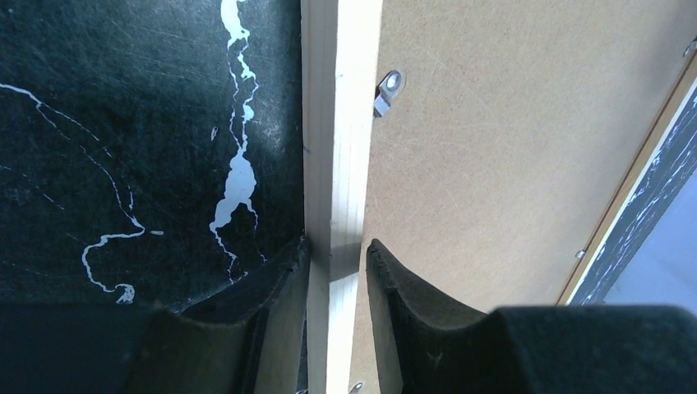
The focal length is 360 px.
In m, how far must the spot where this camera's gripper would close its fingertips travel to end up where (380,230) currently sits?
0.024

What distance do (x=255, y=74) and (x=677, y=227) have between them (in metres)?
0.788

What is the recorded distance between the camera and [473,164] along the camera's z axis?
17.5cm

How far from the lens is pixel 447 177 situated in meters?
0.170

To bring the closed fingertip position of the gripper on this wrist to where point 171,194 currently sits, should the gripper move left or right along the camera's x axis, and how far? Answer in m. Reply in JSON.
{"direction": "left", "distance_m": 0.050}

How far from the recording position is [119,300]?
116 mm

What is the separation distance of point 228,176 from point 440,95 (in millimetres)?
85

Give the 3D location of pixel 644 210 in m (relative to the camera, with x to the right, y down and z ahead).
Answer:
(0.421, 0.014, 0.488)

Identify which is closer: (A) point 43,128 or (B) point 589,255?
(A) point 43,128

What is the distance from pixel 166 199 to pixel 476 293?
0.230m

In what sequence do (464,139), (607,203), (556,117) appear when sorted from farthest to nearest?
1. (607,203)
2. (556,117)
3. (464,139)

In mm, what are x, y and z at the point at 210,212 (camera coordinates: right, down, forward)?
(-44, 4, 119)

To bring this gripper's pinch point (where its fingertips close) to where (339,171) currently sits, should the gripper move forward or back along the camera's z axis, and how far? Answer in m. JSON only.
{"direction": "back", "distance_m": 0.033}

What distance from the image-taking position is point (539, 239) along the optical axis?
280 mm

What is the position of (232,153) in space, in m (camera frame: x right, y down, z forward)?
(-0.035, -0.015, 0.113)

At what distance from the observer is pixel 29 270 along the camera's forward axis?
0.097 metres

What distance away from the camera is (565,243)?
12.62 inches

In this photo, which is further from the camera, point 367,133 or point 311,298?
point 311,298

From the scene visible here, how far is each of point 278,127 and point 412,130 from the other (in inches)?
2.11

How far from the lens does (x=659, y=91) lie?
0.864 feet

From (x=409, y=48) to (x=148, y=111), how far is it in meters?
0.083

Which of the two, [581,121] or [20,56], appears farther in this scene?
[581,121]

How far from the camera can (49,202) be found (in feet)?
0.299

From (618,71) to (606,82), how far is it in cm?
1.2

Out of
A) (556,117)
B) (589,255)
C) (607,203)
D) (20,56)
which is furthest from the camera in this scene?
(589,255)

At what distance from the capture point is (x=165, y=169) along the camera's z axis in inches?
4.08

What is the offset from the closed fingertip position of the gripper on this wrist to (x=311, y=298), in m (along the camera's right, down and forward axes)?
(-0.012, 0.027, 0.013)
